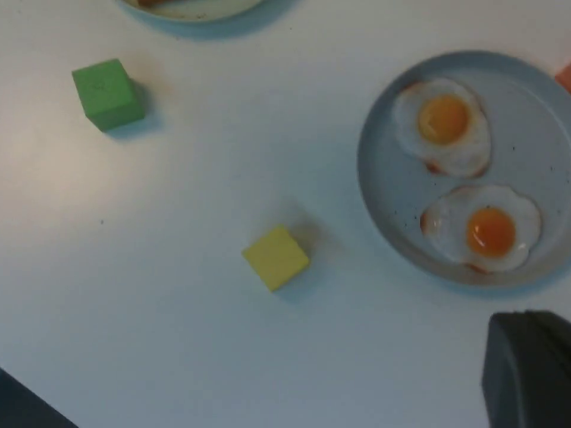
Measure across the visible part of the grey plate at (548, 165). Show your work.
Actual size ≈ 19.4 cm
Edge pixels: (480, 51), (480, 285)
Apparent size = 285 - 51 = 234 px
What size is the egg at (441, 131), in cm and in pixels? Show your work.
Actual size ≈ 8.3 cm
Edge pixels: (432, 79), (449, 175)
Apparent size = √((449 - 432)² + (175 - 79)²) = 97 px
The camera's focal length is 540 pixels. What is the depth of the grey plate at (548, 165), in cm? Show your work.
Depth = focal length × actual size / apparent size = 540 × 19.4 / 234 = 44.8 cm
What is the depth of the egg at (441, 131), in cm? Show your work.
Depth = focal length × actual size / apparent size = 540 × 8.3 / 97 = 46.2 cm
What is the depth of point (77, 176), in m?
0.430
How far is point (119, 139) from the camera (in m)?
0.437
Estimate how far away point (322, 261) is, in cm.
43.6
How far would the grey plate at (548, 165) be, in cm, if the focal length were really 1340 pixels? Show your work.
Depth = focal length × actual size / apparent size = 1340 × 19.4 / 234 = 111.1 cm
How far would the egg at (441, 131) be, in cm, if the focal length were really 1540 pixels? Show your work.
Depth = focal length × actual size / apparent size = 1540 × 8.3 / 97 = 131.8 cm
